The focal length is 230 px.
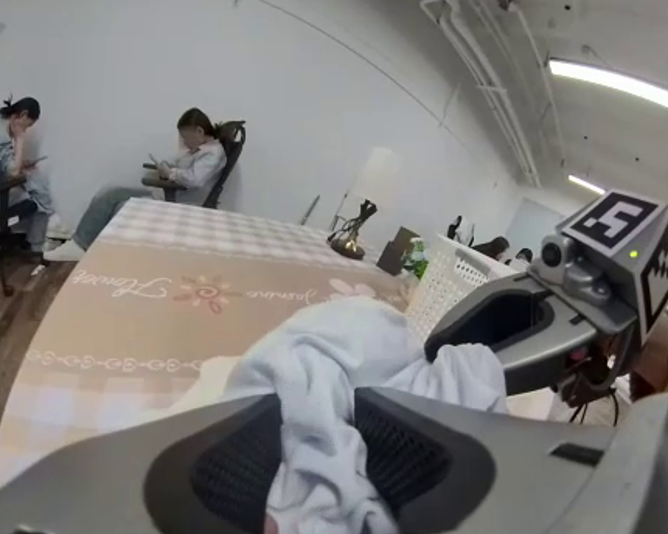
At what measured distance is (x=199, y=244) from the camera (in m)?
0.479

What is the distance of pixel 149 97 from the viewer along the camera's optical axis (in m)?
0.984

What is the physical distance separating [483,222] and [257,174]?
11.959 ft

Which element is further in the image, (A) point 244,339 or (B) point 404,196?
(B) point 404,196

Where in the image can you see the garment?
(330, 351)

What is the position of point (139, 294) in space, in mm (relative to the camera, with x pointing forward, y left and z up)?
(276, 286, -38)

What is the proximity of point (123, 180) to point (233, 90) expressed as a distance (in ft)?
3.033

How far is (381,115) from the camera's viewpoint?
1.889 meters

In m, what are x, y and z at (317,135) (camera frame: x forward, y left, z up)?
(1.715, 0.110, 1.029)

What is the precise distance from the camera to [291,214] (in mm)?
1929

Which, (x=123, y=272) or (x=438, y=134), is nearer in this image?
(x=123, y=272)

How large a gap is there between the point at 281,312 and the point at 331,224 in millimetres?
1847

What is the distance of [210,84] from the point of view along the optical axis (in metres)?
1.151

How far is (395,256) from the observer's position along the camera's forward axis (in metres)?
0.716

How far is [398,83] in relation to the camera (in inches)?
71.26

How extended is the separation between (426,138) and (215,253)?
99.35 inches

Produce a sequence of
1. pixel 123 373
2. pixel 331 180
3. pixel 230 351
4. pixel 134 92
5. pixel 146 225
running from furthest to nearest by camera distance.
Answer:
pixel 331 180 → pixel 134 92 → pixel 146 225 → pixel 230 351 → pixel 123 373

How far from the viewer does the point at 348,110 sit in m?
1.733
